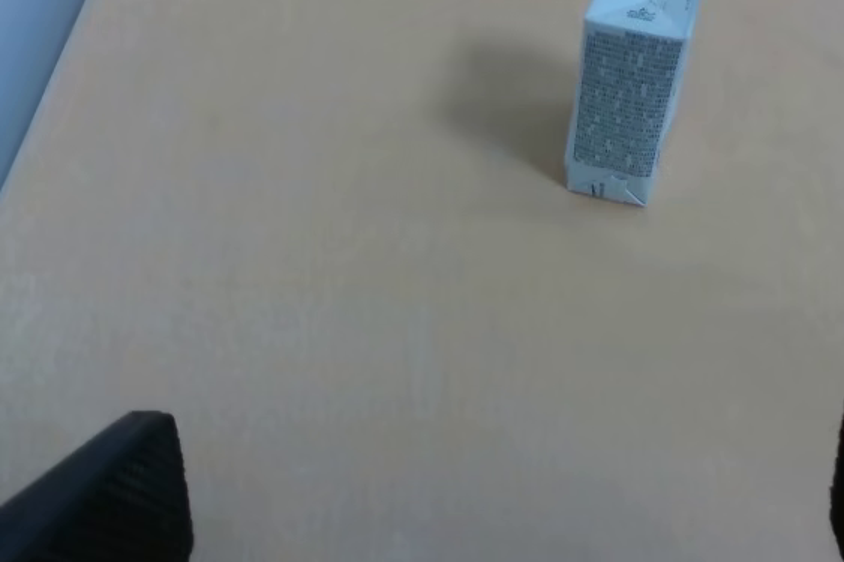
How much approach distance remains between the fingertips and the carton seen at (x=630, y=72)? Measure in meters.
0.268 m
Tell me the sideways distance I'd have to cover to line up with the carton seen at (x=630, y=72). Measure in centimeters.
right by 5.9 cm
